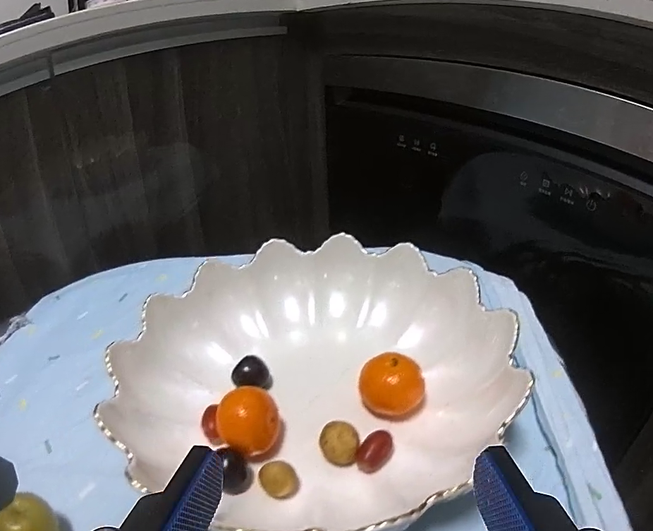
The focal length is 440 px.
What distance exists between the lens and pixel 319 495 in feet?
0.769

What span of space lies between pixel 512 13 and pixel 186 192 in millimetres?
505

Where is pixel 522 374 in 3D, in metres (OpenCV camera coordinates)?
(0.117, 0.062, 0.232)

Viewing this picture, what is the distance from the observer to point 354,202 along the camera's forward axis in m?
0.700

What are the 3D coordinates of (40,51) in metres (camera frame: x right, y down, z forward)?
(-0.355, -0.284, 0.409)

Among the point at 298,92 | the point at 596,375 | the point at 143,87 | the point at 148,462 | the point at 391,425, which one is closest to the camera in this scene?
the point at 148,462

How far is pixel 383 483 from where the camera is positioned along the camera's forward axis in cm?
23.8

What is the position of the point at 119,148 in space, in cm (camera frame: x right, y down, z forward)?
(-28.7, -17.2, 54.5)

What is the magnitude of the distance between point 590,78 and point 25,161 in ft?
2.141

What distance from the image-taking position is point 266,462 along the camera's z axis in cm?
25.9

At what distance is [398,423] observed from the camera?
0.281 meters

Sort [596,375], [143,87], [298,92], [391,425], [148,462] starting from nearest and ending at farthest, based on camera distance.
[148,462] < [391,425] < [596,375] < [143,87] < [298,92]

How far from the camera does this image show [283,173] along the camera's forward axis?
2.400ft

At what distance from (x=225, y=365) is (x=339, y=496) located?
0.506 feet

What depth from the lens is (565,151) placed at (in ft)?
1.259

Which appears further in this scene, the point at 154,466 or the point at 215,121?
the point at 215,121

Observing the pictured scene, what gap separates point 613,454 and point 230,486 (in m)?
0.460

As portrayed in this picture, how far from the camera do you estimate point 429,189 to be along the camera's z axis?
1.829ft

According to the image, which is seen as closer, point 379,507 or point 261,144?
point 379,507

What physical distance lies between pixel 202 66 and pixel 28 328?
420 millimetres

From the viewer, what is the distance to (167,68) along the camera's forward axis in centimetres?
54.0

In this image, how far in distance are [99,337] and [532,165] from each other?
1.581 ft

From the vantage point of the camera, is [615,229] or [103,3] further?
[103,3]
